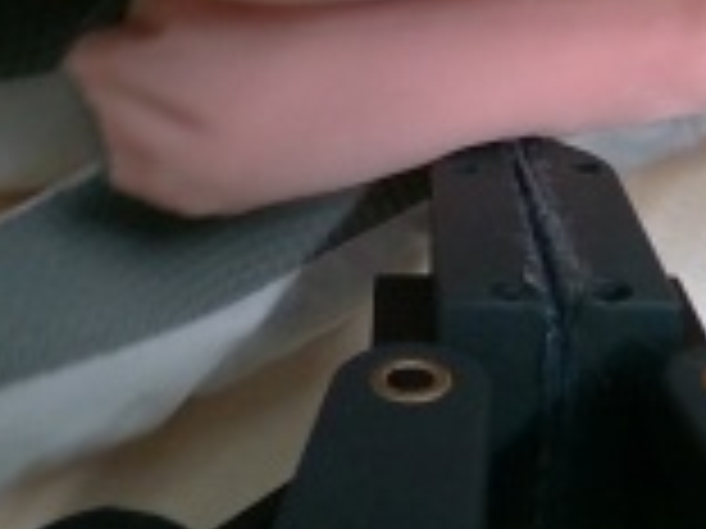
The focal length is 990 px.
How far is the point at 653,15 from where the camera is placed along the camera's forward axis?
0.300 ft

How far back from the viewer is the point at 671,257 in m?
0.14

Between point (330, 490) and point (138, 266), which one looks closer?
point (330, 490)

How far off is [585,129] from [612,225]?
0.02 m

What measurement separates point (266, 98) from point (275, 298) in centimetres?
1.8

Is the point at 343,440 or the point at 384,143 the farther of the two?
the point at 384,143

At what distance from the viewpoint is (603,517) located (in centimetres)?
8.1

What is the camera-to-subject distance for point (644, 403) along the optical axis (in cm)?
7.7

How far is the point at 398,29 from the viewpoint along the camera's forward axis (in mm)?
86

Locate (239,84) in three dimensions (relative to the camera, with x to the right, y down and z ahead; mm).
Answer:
(-10, -16, 88)

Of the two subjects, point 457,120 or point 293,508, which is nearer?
point 293,508

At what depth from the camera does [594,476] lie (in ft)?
0.26

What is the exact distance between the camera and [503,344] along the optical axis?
0.08 metres

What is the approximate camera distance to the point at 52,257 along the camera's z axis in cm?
9.2

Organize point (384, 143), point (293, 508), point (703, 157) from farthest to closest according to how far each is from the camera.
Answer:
1. point (703, 157)
2. point (384, 143)
3. point (293, 508)

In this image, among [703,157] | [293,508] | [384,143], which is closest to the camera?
[293,508]

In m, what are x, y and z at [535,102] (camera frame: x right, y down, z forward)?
(0.017, -0.015, 0.093)

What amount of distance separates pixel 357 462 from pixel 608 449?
26 mm

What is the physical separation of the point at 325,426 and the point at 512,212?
0.099 ft

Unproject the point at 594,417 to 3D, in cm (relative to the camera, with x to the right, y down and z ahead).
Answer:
(1.9, 1.2, 7.9)

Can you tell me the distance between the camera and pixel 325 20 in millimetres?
90
